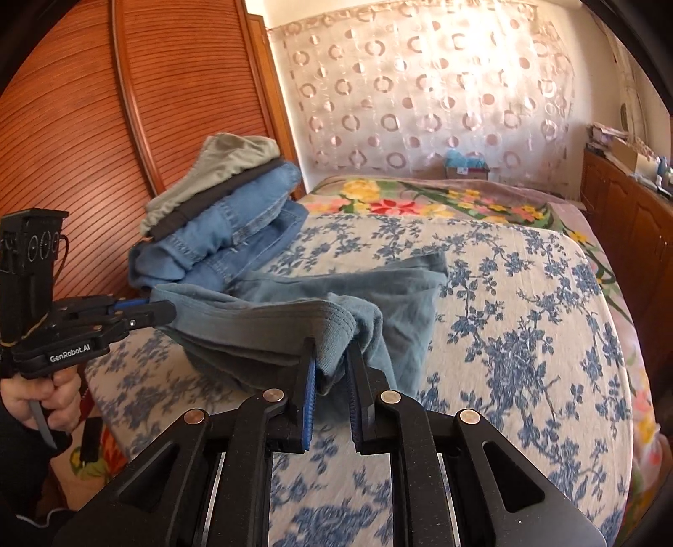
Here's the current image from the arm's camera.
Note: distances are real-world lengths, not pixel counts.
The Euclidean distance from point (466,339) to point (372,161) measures 202.9 cm.
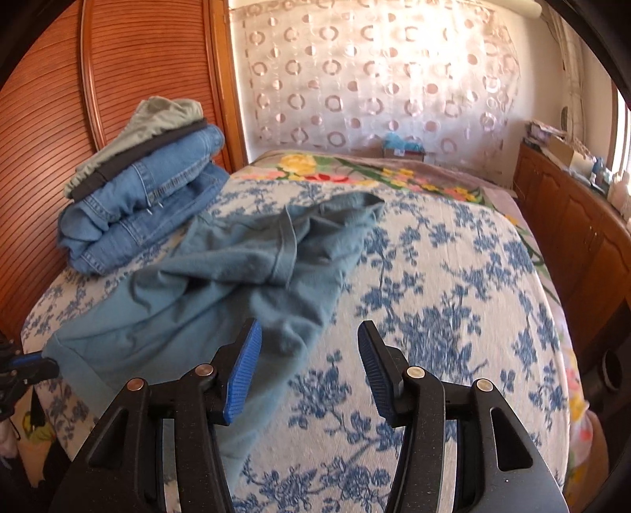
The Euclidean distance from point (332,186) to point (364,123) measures 170.0 cm.
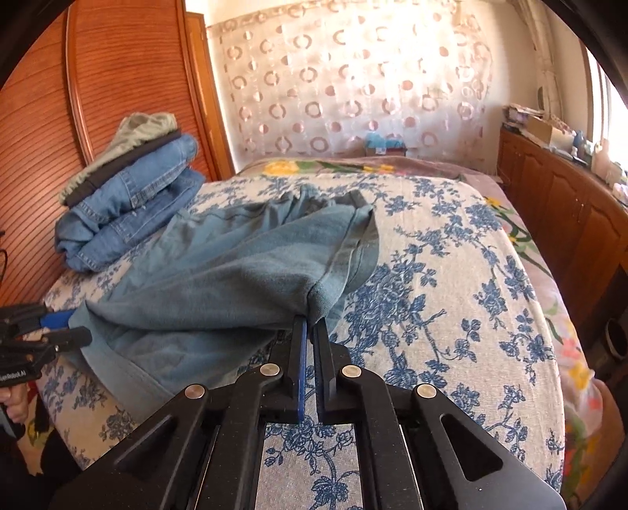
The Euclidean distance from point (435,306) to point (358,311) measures 5.7 cm.
